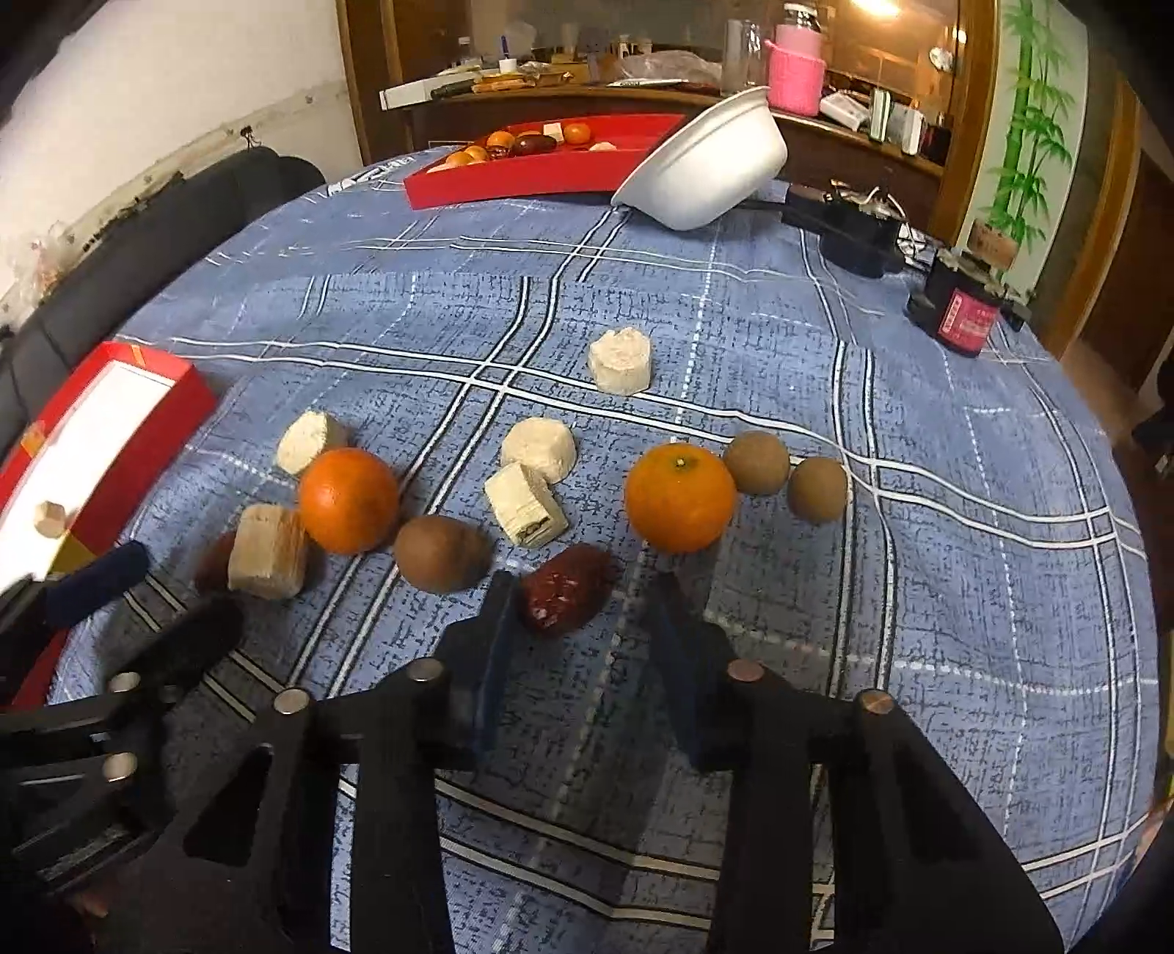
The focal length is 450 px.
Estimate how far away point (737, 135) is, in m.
0.196
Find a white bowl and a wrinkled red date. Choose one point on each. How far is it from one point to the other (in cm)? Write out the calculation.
White bowl: at (731, 150), depth ≈ 20.2 cm
Wrinkled red date: at (569, 588), depth ≈ 11.5 cm
Gap across the image ≈ 23.8 cm
Depth gap = 20.2 - 11.5 = 8.7 cm
Distance = sqrt(gap across the image^2 + depth gap^2) = sqrt(23.8^2 + 8.7^2) = 25.3 cm
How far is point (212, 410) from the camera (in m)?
0.186
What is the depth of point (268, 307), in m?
0.243
